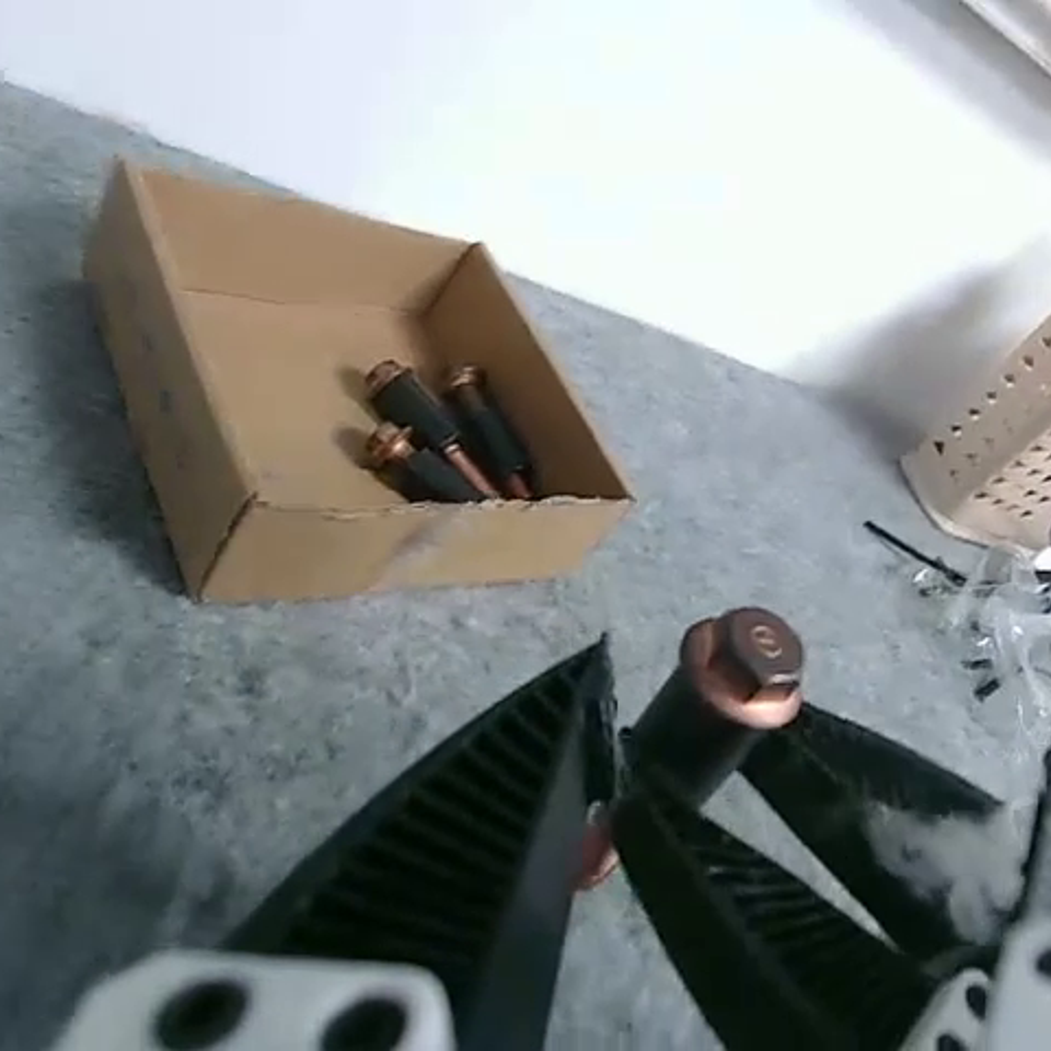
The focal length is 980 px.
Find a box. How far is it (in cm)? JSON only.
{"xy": [248, 307], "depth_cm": 39.0}
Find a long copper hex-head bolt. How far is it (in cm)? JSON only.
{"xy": [399, 399], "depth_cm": 38.4}
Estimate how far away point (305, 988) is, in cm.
7.4
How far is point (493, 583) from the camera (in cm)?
36.9
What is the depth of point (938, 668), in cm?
52.7
